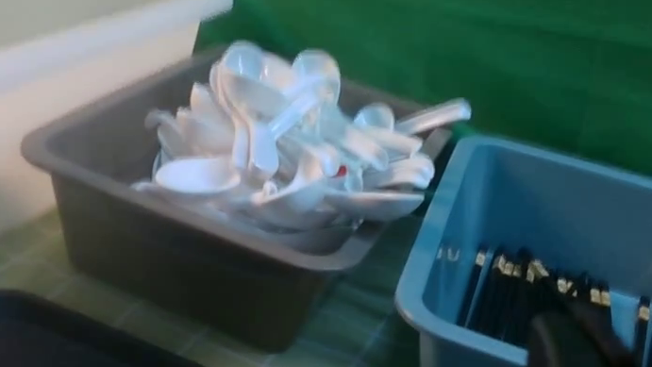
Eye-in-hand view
### Which one is more in the foreground, pixel column 620, row 121 or pixel column 199, row 170? Answer in a sentence.
In the comparison between pixel column 620, row 121 and pixel column 199, row 170, the closer to the camera is pixel column 199, row 170.

### What's the 3D distance pixel column 444, row 365 to pixel column 264, row 219? Answer in a sentence.
The estimated distance from pixel column 264, row 219 to pixel column 444, row 365 is 141 mm.

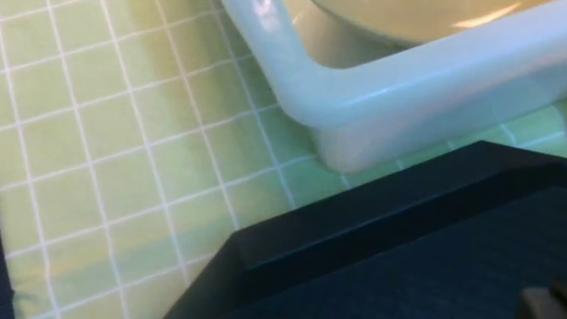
### Which one is more in the foreground, pixel column 94, row 263 or pixel column 135, row 59? Answer in a sentence.
In the comparison between pixel column 94, row 263 and pixel column 135, row 59, the closer to the camera is pixel column 94, row 263.

### What's the 3D distance pixel column 354, row 116 to pixel column 135, row 59? Answer in a sentence.
The estimated distance from pixel column 135, row 59 to pixel column 354, row 116 is 248 mm.

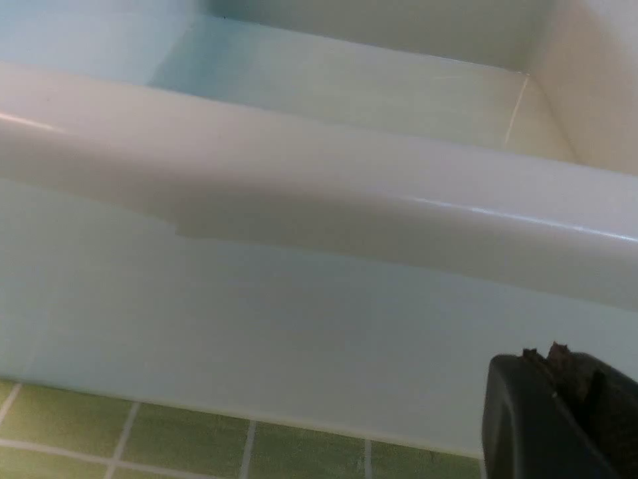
### Which one is more in the foreground, pixel column 407, row 410 or pixel column 319, row 191? Answer in a sentence.
In the comparison between pixel column 407, row 410 and pixel column 319, row 191, the closer to the camera is pixel column 319, row 191.

### What's the 3D distance pixel column 319, row 191 to pixel column 230, row 209? Answer in a sentence.
The estimated distance from pixel column 230, row 209 to pixel column 319, row 191 is 23 mm.

